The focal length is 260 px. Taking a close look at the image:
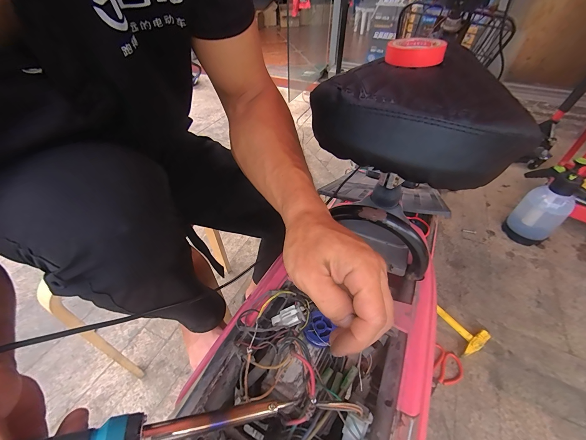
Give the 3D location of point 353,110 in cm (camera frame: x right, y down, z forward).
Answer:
(5.3, -9.6, 22.9)

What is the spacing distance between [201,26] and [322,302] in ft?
0.89

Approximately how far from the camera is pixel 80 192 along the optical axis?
0.18 metres

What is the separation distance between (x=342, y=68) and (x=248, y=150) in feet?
6.04

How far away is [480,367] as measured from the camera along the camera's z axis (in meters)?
0.74

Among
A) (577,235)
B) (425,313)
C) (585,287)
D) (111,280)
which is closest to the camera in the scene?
(111,280)

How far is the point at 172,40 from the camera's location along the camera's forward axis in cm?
24.7

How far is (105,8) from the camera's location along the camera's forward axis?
18.6cm

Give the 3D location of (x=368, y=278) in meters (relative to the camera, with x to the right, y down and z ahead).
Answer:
(0.054, 0.042, 0.185)

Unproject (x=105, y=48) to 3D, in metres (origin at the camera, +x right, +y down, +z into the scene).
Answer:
(-0.145, -0.133, 0.203)

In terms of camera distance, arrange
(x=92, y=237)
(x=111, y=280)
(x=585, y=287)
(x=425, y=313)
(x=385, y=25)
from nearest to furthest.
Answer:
(x=92, y=237) → (x=111, y=280) → (x=425, y=313) → (x=585, y=287) → (x=385, y=25)

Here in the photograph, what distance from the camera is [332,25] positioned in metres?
1.76

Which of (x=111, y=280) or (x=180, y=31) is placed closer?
(x=111, y=280)

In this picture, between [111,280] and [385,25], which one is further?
[385,25]

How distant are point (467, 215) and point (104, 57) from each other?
1.32 meters

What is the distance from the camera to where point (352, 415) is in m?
0.20

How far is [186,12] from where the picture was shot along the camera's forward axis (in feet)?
0.75

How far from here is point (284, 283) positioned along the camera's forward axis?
0.31 metres

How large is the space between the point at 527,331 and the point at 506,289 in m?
0.15

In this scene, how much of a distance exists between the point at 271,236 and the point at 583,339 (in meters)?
1.03

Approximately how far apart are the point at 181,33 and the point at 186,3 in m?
0.03

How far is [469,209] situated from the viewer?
1189 millimetres

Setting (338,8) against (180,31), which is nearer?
(180,31)
